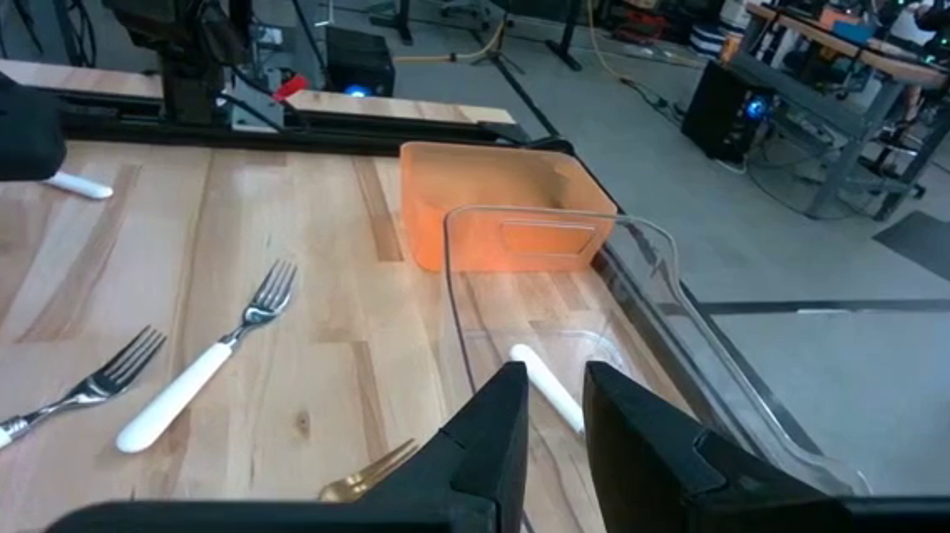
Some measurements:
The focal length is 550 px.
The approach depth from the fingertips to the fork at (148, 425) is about 15.6 cm.
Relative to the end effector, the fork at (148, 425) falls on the left.
